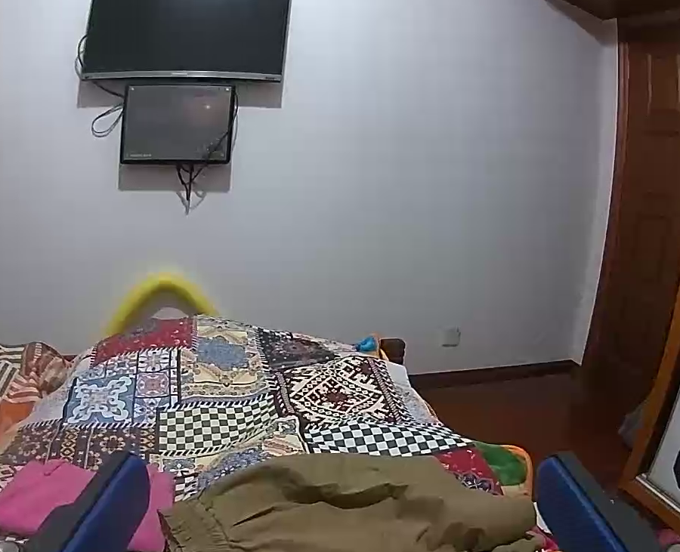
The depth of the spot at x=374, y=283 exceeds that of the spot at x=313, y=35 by 1.1 ft.
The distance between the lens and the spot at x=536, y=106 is 6.6 ft.
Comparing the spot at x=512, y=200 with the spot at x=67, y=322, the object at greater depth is the spot at x=512, y=200.
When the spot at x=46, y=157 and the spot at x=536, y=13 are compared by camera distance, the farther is the spot at x=536, y=13.
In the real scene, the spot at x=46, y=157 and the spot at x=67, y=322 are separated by 2.1 ft, point to point.
